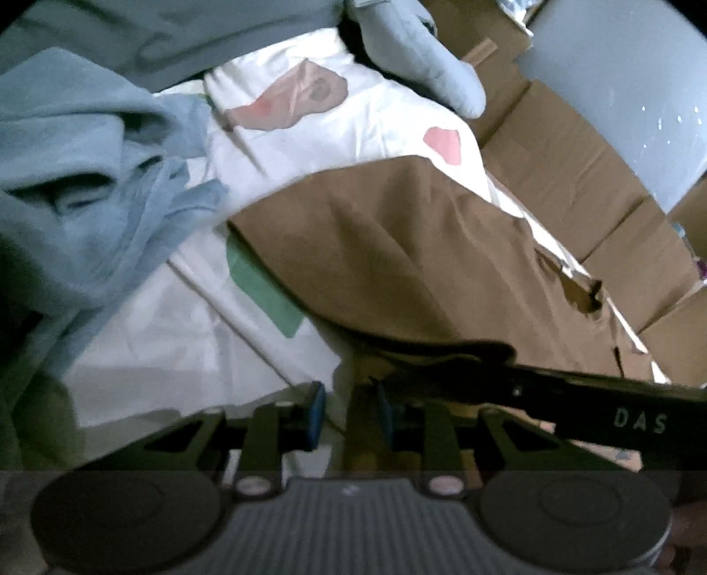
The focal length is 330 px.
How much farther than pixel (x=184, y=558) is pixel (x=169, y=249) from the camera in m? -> 0.116
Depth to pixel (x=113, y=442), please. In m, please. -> 0.105
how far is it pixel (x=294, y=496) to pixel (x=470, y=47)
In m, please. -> 0.653
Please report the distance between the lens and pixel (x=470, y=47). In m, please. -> 0.407
